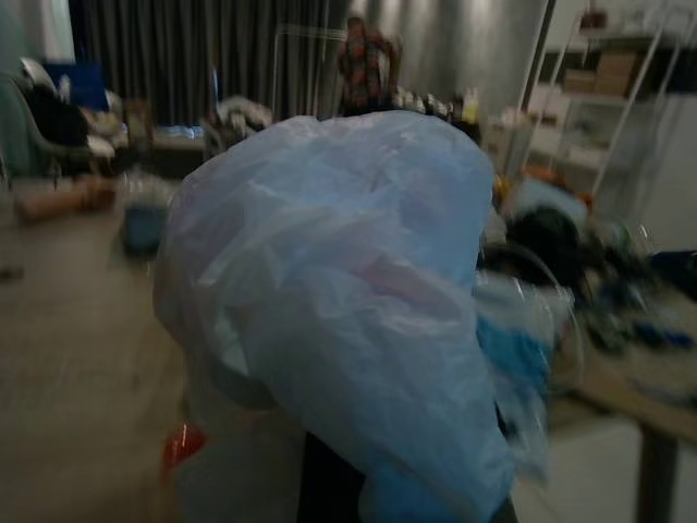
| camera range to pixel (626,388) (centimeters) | 43.0 |
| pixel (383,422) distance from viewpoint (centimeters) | 9.0 |
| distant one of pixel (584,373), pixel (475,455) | pixel (584,373) |
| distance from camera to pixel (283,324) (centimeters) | 9.3 |
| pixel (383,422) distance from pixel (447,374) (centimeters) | 1.6 |
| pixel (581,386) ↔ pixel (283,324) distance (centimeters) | 41.5 |
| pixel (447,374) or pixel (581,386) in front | pixel (447,374) |
